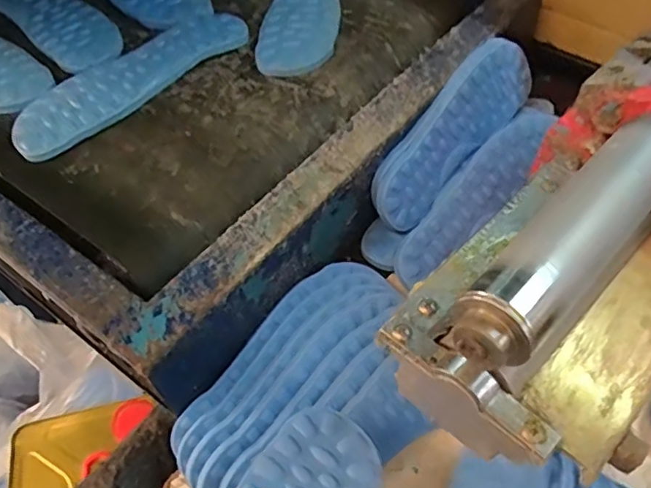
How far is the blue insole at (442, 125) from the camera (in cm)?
54.5
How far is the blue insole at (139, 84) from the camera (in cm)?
57.1
